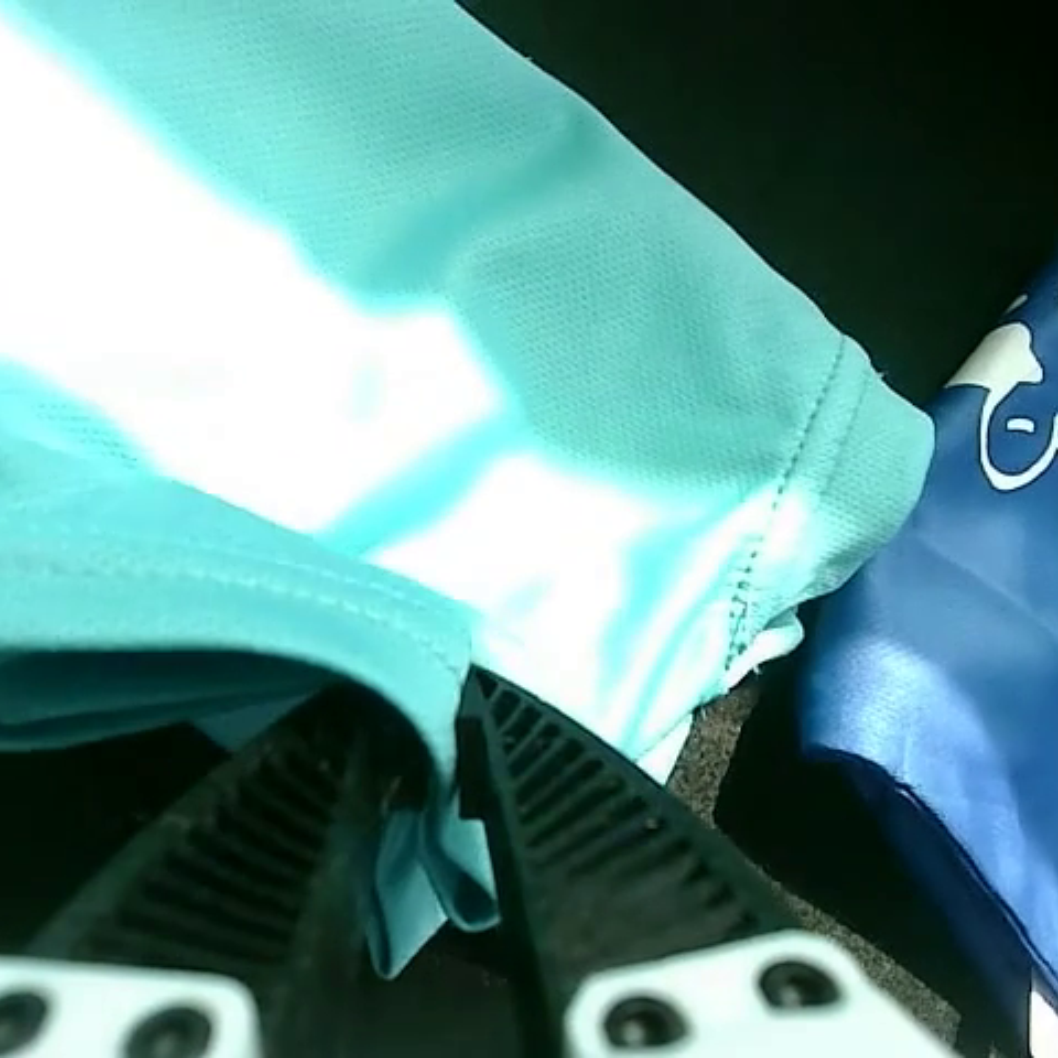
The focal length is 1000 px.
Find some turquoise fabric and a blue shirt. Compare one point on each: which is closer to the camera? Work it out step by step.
Turquoise fabric: pixel (225, 333), depth: about 16.6 cm
Blue shirt: pixel (1041, 640), depth: about 21.3 cm
Depths: 16.6 < 21.3
Answer: turquoise fabric
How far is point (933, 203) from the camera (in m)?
0.244
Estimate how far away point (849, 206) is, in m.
0.233
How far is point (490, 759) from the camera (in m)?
0.109
